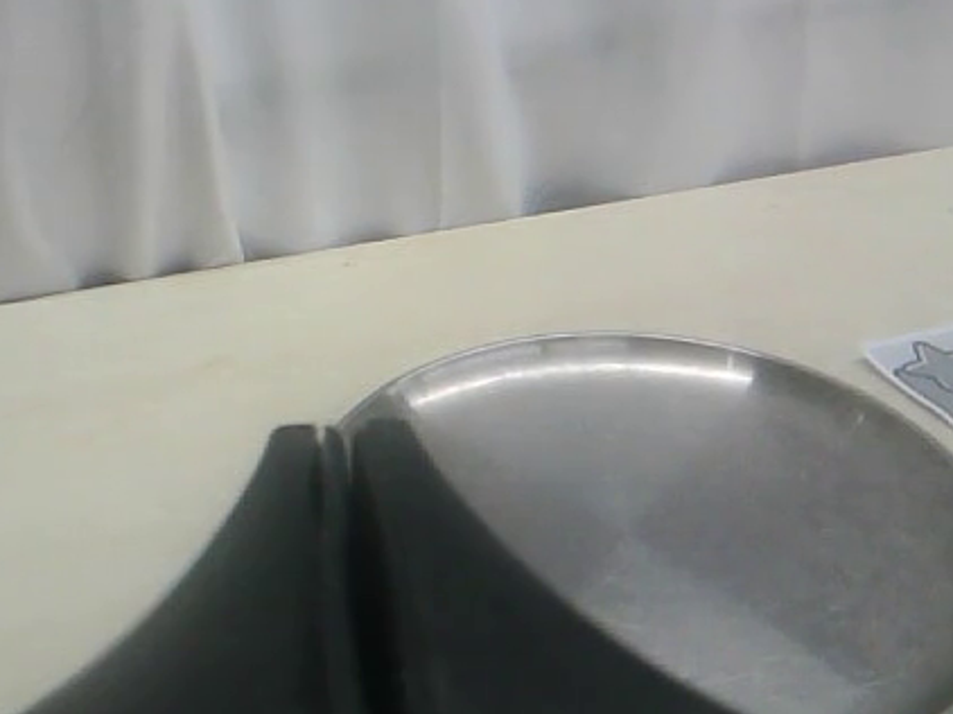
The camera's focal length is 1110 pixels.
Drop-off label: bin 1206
<question>In this wrist-cam shot, is the steel plate at <728, 514> on the left or the right side of the fingers?</question>
<answer>Right.</answer>
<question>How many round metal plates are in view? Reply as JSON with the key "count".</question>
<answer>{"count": 1}</answer>
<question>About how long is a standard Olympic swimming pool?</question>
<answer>An Olympic swimming pool is about 50 metres long.</answer>
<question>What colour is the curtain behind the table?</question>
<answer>The curtain is white.</answer>
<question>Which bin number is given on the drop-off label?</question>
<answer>The label gives bin 1206.</answer>
<question>How much more forward travel do the fingers need to be level with the steel plate at <728, 514>? No need to be exact.</question>
<answer>10 inches.</answer>
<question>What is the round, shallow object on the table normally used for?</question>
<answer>Holding or serving food</answer>
